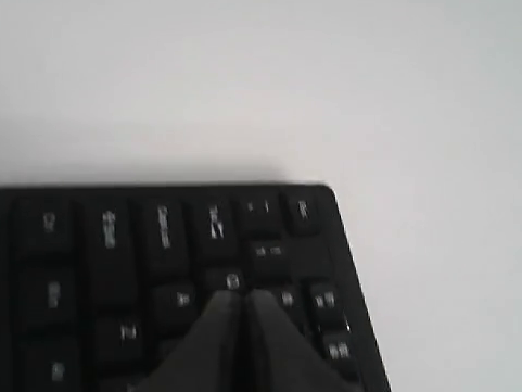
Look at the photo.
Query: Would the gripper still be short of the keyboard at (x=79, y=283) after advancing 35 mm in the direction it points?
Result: Yes.
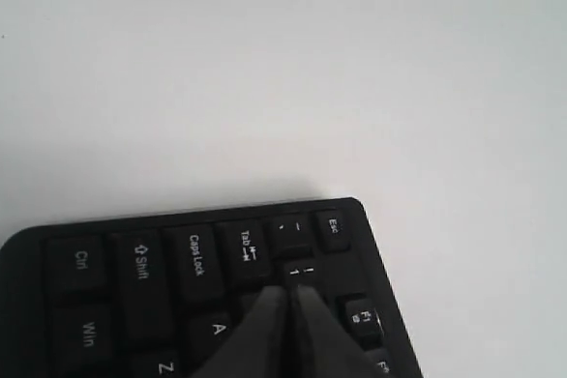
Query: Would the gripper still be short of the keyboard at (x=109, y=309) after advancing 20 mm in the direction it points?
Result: Yes.
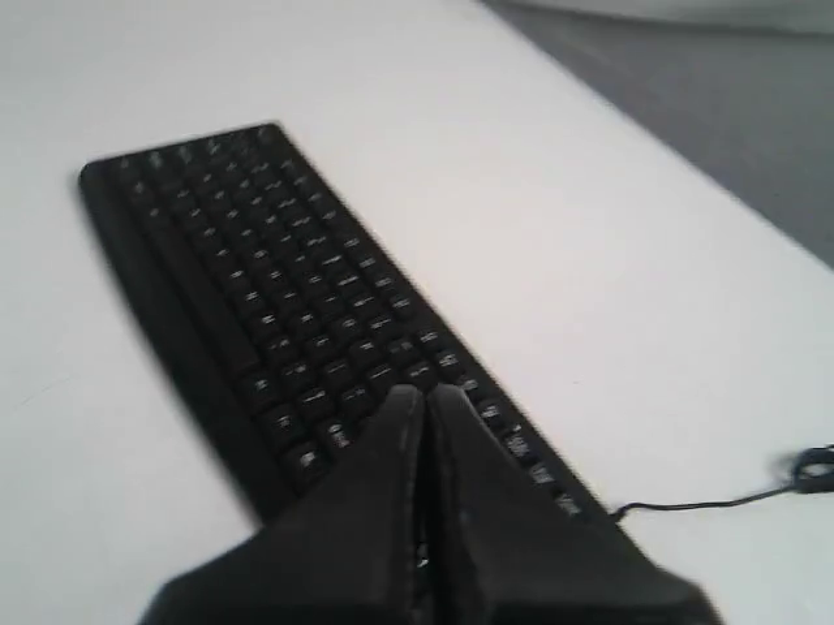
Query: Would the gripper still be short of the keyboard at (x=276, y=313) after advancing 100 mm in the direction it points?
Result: Yes.
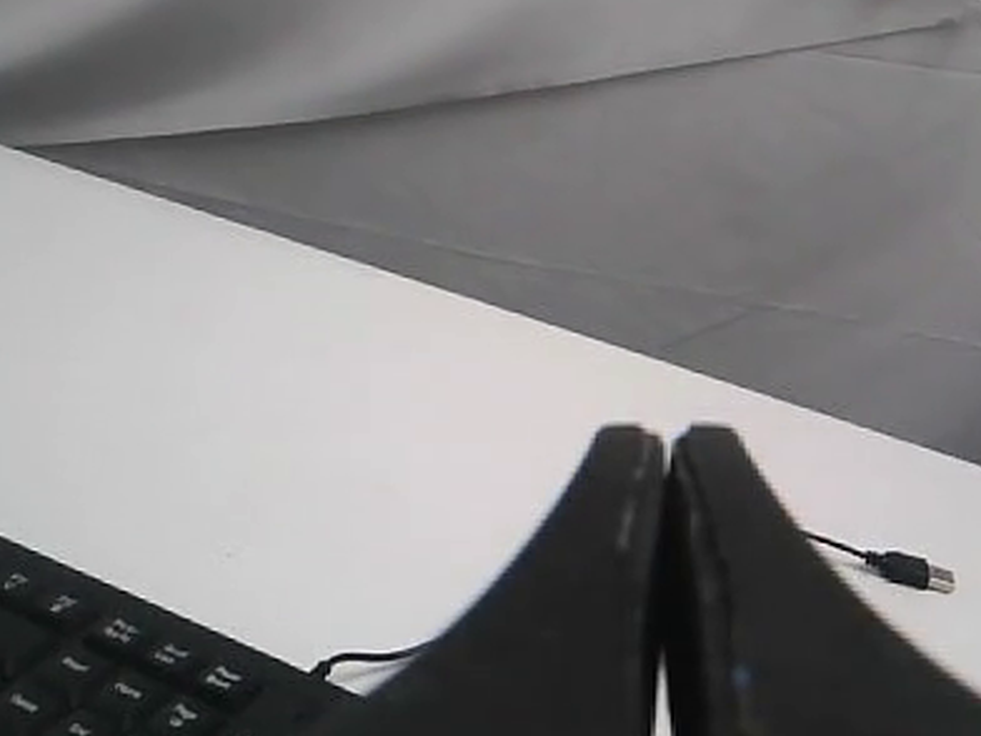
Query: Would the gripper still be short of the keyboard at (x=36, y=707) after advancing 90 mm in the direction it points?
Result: Yes.
